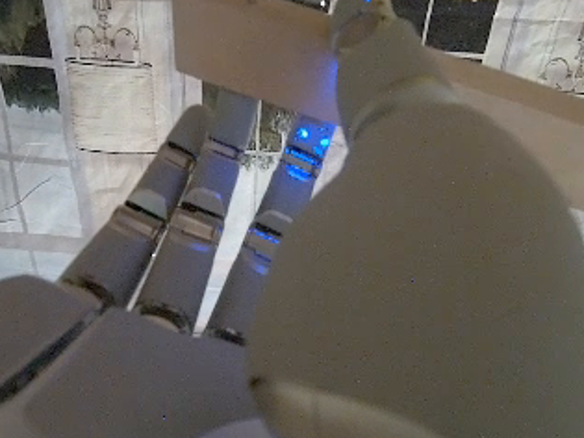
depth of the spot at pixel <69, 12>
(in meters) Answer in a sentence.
I'd say 0.495 m.
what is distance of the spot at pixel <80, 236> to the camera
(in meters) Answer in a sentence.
It's roughly 0.621 m from the lens.
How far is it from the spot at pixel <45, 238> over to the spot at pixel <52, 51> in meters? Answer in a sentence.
That's roughly 0.265 m.
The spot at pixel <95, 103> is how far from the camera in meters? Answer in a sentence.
It's roughly 0.537 m from the lens.
